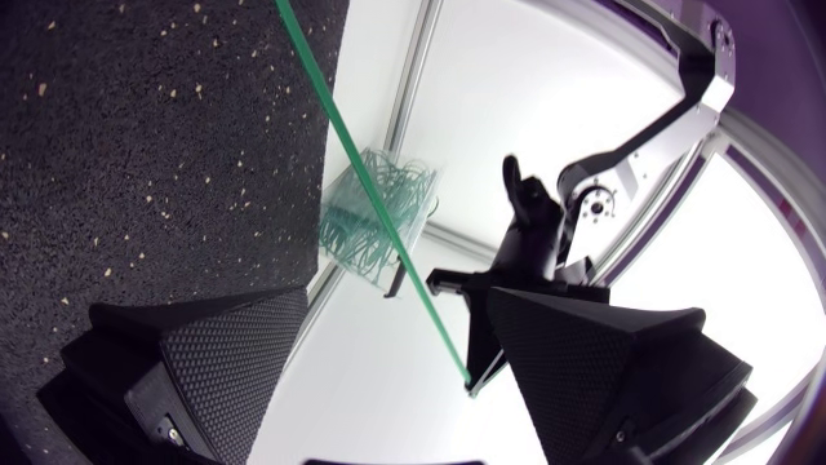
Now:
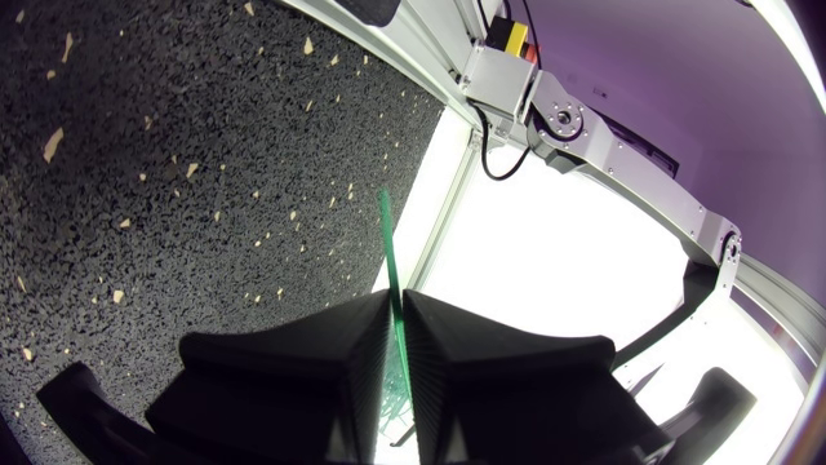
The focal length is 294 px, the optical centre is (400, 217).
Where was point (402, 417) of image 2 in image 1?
[390, 262]
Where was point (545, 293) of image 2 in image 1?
[532, 131]
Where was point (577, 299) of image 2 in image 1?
[567, 137]
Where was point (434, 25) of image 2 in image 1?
out of view
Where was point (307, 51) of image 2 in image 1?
out of view
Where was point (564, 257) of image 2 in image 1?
[547, 92]
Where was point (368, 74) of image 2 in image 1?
out of view
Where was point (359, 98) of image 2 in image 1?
out of view
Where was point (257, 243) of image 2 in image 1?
[162, 33]
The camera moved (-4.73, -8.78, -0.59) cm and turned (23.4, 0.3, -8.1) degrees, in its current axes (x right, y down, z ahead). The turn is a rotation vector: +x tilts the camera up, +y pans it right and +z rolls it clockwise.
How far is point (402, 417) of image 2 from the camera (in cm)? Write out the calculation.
Match in image 1: (390, 262)
Lens distortion: too large to triangulate
Depth by eye ≈ 42.1 cm
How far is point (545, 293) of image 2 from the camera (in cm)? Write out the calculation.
Match in image 1: (532, 131)
Lens distortion: too large to triangulate
Depth by eye ≈ 68.3 cm
